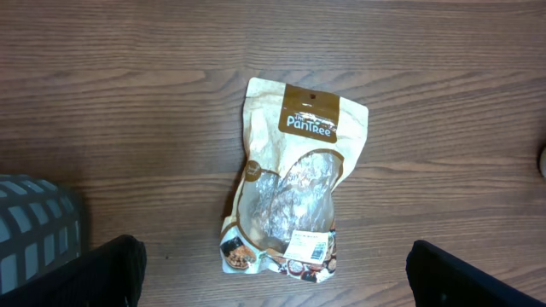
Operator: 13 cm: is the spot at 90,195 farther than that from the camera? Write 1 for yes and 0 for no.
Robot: 1
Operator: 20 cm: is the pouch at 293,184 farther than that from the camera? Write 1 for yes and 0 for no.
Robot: 1
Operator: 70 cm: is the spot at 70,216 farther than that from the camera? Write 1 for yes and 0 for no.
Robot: 0
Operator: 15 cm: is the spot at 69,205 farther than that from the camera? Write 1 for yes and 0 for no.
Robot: 1
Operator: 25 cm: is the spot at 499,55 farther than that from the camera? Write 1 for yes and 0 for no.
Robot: 1
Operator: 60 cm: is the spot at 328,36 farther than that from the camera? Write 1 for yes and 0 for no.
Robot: 0
